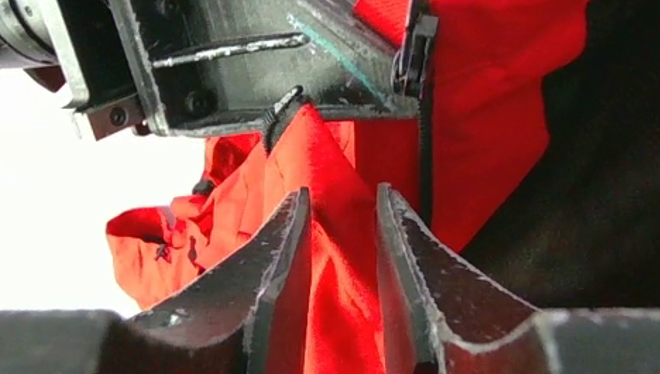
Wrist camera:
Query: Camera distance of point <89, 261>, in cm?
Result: 88.4 cm
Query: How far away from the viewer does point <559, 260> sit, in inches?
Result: 8.9 in
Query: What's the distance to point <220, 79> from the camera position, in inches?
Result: 7.2 in
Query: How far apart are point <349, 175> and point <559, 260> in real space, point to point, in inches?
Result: 4.4 in
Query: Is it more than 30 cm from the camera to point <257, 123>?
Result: no
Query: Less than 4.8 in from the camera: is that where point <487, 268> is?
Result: no
